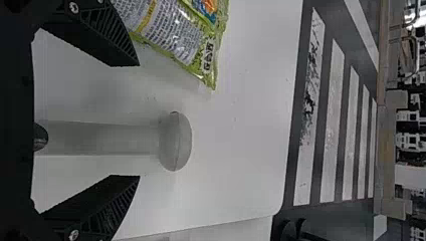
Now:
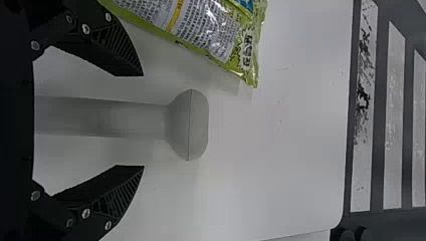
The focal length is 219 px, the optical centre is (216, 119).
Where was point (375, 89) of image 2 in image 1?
[319, 97]
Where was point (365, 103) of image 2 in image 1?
[310, 109]
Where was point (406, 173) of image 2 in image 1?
[339, 171]
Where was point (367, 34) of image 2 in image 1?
[315, 48]
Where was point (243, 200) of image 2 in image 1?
[198, 189]
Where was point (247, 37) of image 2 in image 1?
[209, 45]
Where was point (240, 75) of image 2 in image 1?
[200, 78]
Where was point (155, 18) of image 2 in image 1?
[126, 20]
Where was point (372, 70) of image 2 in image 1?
[317, 80]
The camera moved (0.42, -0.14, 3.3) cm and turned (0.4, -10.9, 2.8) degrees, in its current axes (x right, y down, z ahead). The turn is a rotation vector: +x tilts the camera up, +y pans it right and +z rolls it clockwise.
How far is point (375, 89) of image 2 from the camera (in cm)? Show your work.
Match in image 1: (319, 97)
Lens distortion: small
Without the rotation = (319, 97) rotated by (-0.4, 10.9, -2.8) degrees = (374, 89)
Disparity in x = 374 − 375 = -1 px, too small to triangulate
Depth by eye ≈ 236.3 cm
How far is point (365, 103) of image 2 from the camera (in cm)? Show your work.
Match in image 1: (310, 109)
Lens distortion: small
Without the rotation = (310, 109) rotated by (-0.4, 10.9, -2.8) degrees = (364, 103)
Disparity in x = 364 − 365 = -1 px, too small to triangulate
Depth by eye ≈ 221.6 cm
